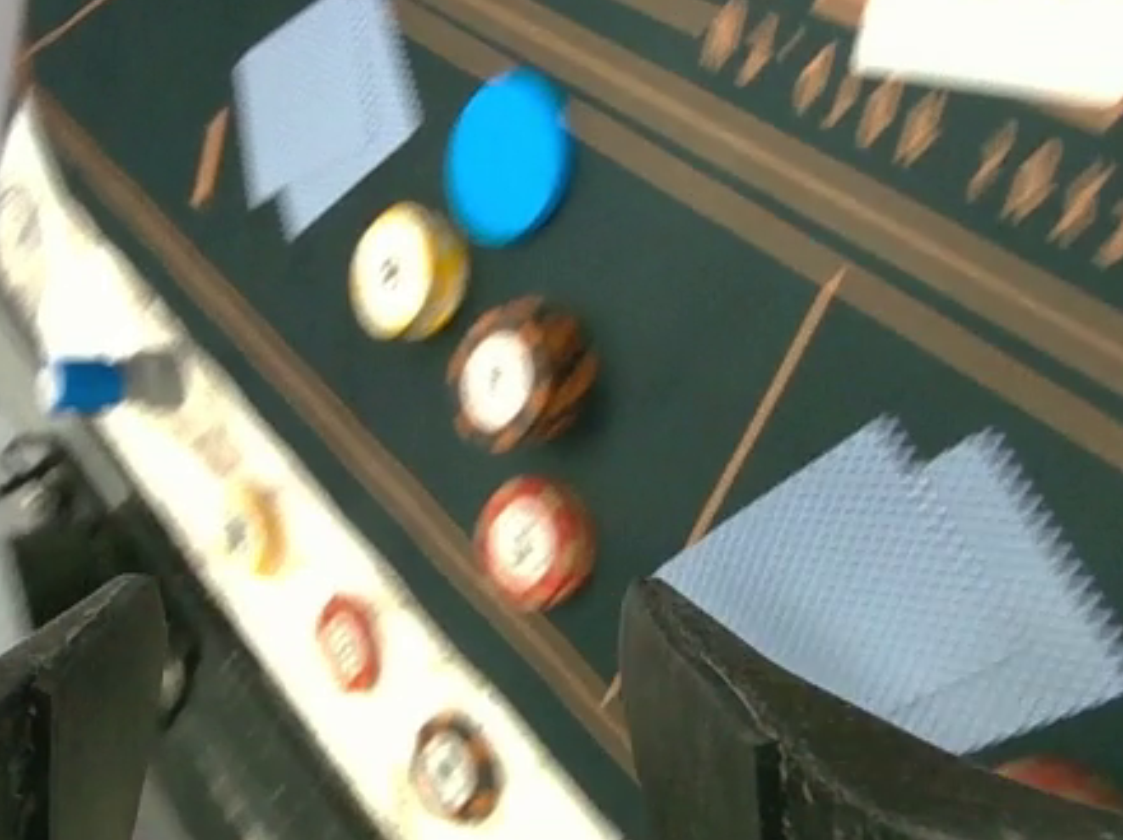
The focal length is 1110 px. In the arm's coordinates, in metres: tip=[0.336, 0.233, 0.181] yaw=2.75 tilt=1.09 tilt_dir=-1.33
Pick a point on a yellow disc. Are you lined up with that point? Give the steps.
Yellow disc: pixel (408, 263)
Where the gripper would land, going straight down: (954, 498)
Error right in the image ~ -0.180 m
Error up in the image ~ 0.067 m
Image right, in the arm's axes = (cos(yaw), sin(yaw)) = (cos(2.75), sin(2.75)) = (-0.924, 0.382)
Image up, in the arm's axes = (-sin(yaw), cos(yaw)) = (-0.382, -0.924)
Move = error right * image right + error up * image up = -0.180 * (-0.924, 0.382) + 0.067 * (-0.382, -0.924) = (0.141, -0.131) m
Target = tip + move = (0.336, 0.233) + (0.141, -0.131) = (0.477, 0.102) m
Length of the move = sqrt(0.141**2 + (-0.131)**2) = 0.192 m
Lined up (within 0.02 m)? 0.192 >= 0.02, so no
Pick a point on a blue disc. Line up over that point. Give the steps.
Blue disc: pixel (505, 171)
Where the gripper would land, going straight down: (954, 498)
Error right in the image ~ -0.142 m
Error up in the image ~ 0.094 m
Image right, in the arm's axes = (cos(yaw), sin(yaw)) = (cos(2.75), sin(2.75)) = (-0.924, 0.382)
Image up, in the arm's axes = (-sin(yaw), cos(yaw)) = (-0.382, -0.924)
Move = error right * image right + error up * image up = -0.142 * (-0.924, 0.382) + 0.094 * (-0.382, -0.924) = (0.095, -0.141) m
Target = tip + move = (0.336, 0.233) + (0.095, -0.141) = (0.431, 0.092) m
Length of the move = sqrt(0.095**2 + (-0.141)**2) = 0.170 m
Lined up already (within 0.02 m)? 0.170 >= 0.02, so no
